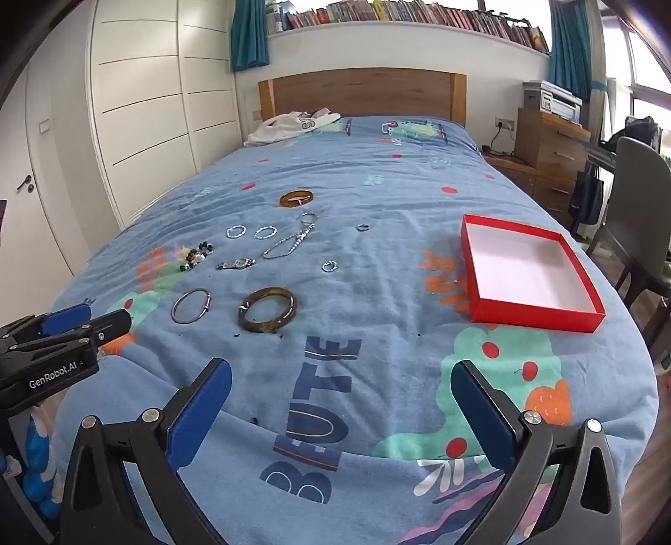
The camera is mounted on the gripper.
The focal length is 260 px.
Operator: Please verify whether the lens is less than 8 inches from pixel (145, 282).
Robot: No
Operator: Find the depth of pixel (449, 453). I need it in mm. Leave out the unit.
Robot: 178
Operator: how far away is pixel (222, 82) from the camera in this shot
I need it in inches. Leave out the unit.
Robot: 55.8
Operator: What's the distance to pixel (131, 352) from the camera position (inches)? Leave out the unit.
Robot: 10.2
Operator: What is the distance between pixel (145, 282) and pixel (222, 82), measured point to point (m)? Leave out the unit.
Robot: 1.995
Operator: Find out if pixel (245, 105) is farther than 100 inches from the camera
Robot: No
